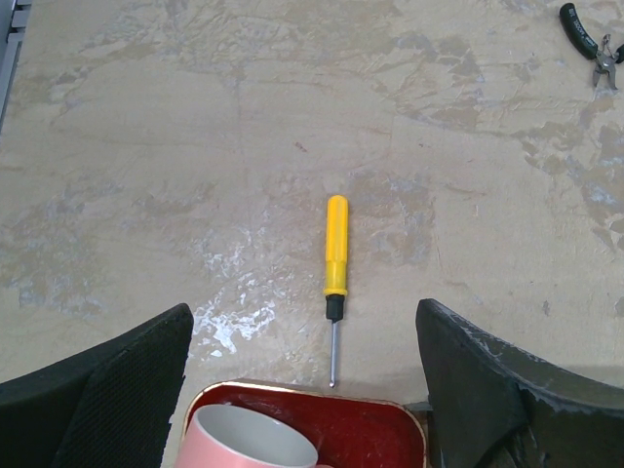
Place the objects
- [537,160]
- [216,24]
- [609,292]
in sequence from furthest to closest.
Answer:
[216,24]
[537,160]
[609,292]

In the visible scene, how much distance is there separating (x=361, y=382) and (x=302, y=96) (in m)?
0.253

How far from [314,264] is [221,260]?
0.250ft

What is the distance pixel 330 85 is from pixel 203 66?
12.4cm

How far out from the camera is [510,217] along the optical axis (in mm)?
336

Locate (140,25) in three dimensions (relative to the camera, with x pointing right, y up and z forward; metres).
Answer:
(-0.171, 0.209, 0.426)

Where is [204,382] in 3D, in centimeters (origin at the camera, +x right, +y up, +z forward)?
(-8.1, -11.3, 32.0)

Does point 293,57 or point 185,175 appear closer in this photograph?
point 185,175

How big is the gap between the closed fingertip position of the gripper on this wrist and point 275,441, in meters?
0.159

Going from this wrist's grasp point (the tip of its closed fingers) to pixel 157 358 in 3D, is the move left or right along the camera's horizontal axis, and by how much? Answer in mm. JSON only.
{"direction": "left", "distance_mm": 41}

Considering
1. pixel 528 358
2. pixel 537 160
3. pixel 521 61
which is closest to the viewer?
pixel 528 358

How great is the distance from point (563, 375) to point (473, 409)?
0.068ft

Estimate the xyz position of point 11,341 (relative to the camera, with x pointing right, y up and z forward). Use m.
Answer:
(-0.241, -0.086, 0.342)

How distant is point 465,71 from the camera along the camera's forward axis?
0.379 m

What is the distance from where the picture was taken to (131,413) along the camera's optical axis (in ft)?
0.331

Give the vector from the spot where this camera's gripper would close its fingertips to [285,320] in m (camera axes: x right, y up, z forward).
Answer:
(-0.019, -0.041, 0.180)

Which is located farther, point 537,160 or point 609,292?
point 537,160

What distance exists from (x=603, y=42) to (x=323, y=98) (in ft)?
0.866

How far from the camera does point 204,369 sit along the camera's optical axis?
1.059 ft

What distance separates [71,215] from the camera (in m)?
0.370

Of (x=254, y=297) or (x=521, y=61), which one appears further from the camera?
(x=521, y=61)

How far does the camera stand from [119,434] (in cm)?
9.5

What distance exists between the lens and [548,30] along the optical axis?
0.385 metres

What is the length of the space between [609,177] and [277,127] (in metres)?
0.288

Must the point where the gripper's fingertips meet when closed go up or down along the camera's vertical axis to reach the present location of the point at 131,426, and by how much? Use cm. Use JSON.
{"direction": "down", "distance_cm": 2.0}

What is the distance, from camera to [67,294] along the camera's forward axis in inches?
13.77

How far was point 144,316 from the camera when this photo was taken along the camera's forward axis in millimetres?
339
